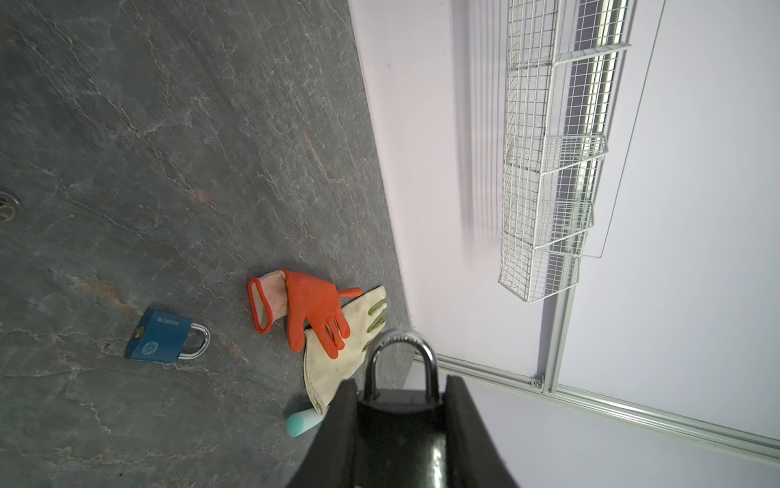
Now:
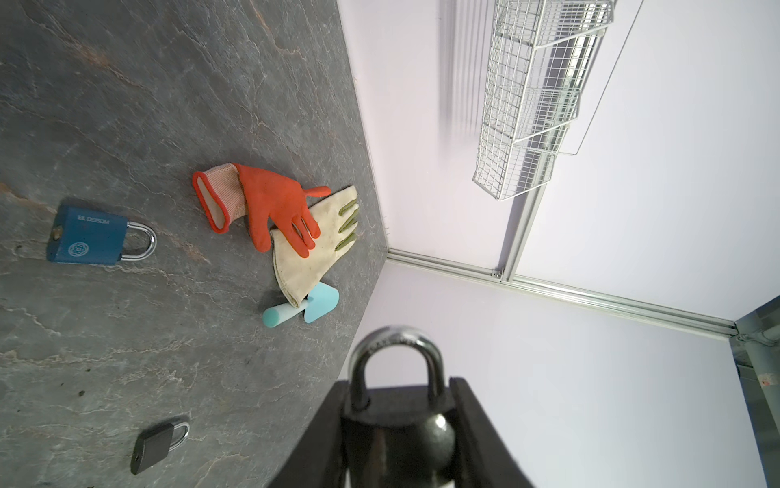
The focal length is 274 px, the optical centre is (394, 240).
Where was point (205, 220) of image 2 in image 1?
[251, 321]
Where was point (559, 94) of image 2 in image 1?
[572, 205]
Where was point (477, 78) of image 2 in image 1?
[494, 192]
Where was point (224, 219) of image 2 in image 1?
[268, 320]
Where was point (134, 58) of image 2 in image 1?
[226, 196]
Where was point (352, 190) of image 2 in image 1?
[381, 290]
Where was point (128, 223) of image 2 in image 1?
[192, 324]
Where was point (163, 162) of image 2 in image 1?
[229, 271]
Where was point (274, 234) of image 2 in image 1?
[308, 334]
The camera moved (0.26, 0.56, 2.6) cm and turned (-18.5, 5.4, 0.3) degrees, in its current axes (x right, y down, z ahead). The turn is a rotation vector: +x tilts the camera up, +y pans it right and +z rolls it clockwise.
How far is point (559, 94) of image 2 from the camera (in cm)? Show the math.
Same point in image 1: (572, 205)
Lens distortion: small, but non-square pixels can throw off triangulation
Depth ~ 44.7 cm
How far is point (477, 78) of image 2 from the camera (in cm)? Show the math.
Same point in image 1: (494, 192)
Lens distortion: small, but non-square pixels can throw off triangulation
Depth ~ 50.5 cm
